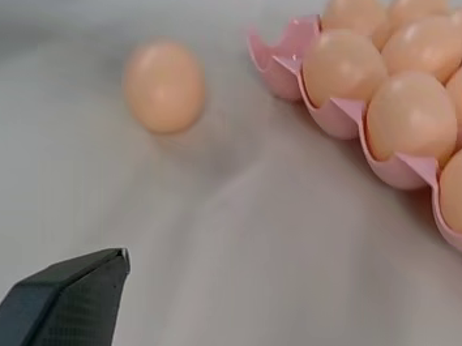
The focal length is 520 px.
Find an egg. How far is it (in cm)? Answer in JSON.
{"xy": [165, 84], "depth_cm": 23.1}
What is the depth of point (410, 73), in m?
0.215
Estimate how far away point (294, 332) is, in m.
0.190
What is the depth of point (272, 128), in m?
0.265
